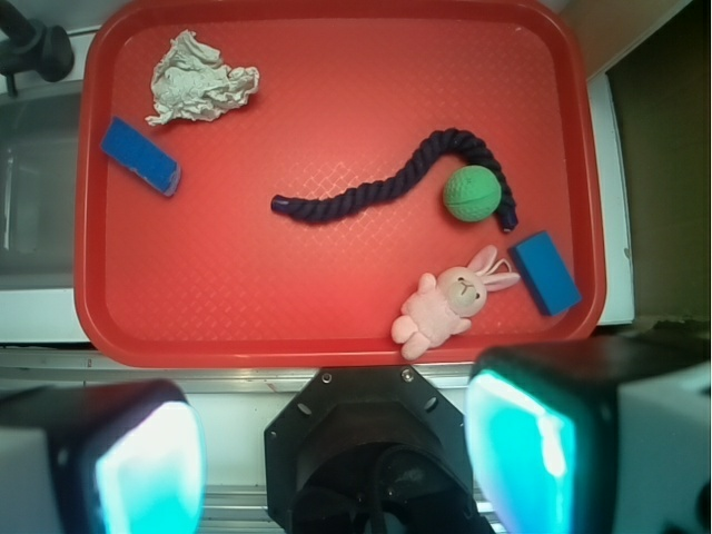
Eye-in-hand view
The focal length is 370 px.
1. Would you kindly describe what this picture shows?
A gripper is positioned beside a red tray holding a crumpled pale item, two blue blocks, a dark twisted rope, a green ball and a pink plush bunny.
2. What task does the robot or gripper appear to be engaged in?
Picking objects from a tray
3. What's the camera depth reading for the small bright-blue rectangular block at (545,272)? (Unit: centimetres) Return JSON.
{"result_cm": 28.1}
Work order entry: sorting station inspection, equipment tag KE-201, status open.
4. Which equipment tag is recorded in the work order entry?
The recorded equipment tag is KE-201.
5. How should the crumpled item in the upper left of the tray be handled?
Grip it lightly to avoid tearing
